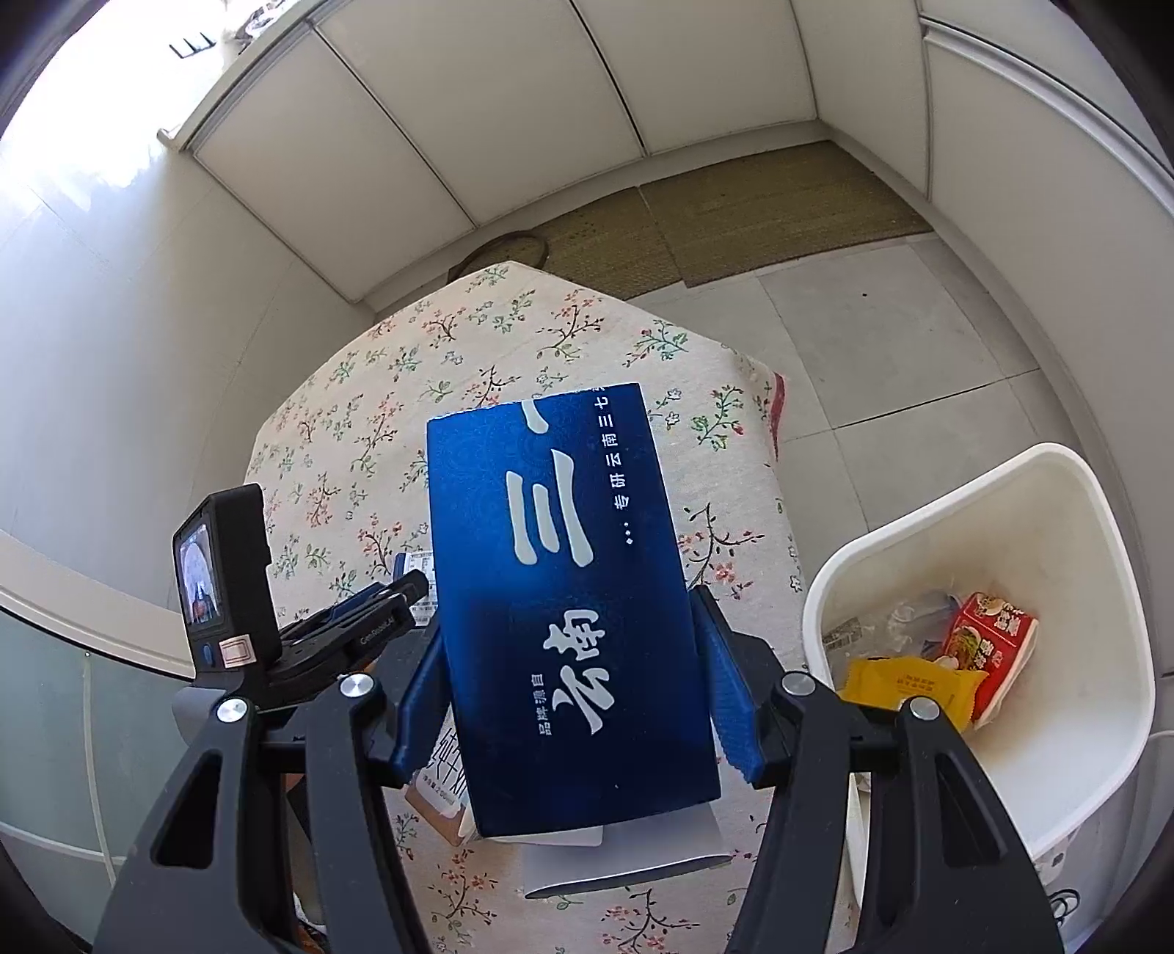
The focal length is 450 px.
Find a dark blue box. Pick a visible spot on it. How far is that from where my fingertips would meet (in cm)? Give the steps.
Where the fingertips would meet: pixel (582, 610), depth ≈ 12.9 cm
Dark blue box: pixel (580, 710), depth ≈ 8.9 cm
Ahead = object depth - fingertip depth = 8.9 - 12.9 = -4.0 cm
Right of the fingertips ≈ -0.1 cm
Down from the fingertips ≈ 1.2 cm
Total distance = √(ahead² + right² + down²) = √((-4.0)² + (-0.1)² + 1.2²) = 4.2 cm
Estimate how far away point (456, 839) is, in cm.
18.0
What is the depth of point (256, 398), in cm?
69.6
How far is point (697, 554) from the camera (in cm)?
23.2
